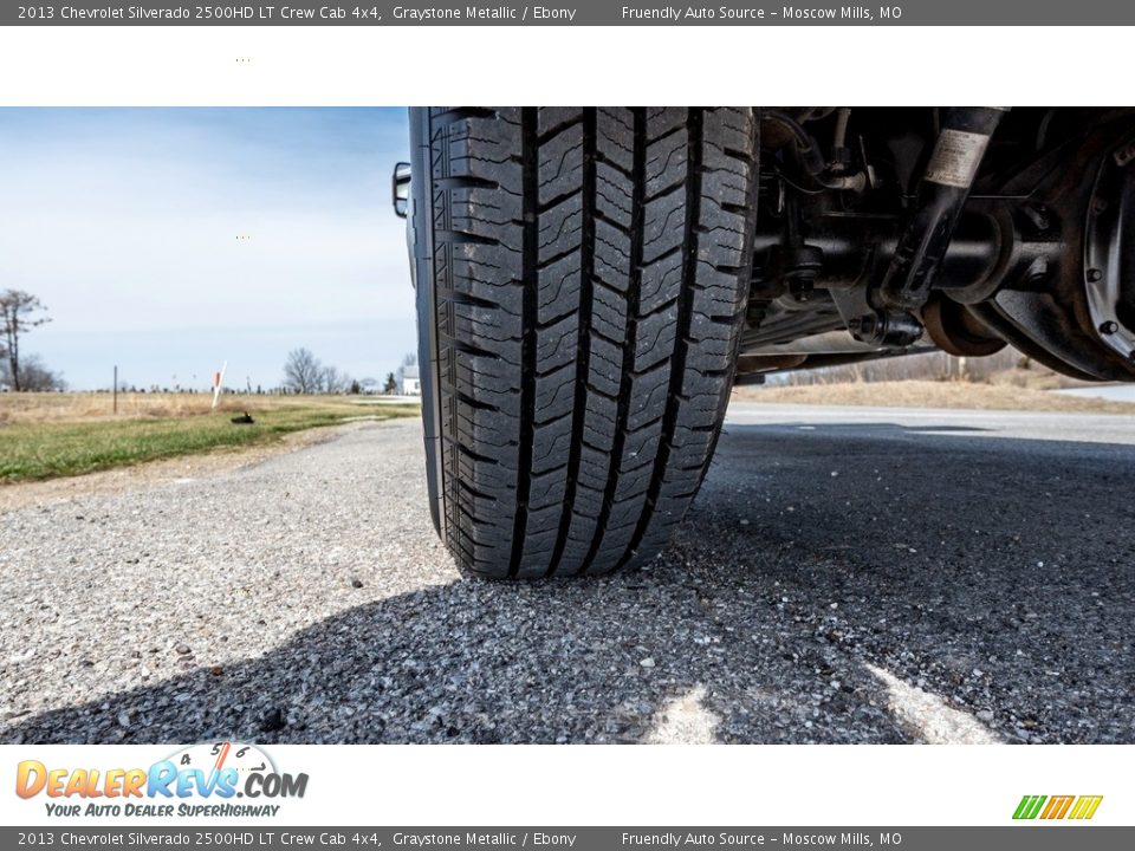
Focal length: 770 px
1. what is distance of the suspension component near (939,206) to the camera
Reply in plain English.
Roughly 67.5 cm from the viewpoint.
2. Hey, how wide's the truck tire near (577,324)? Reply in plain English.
25.3 cm or so.
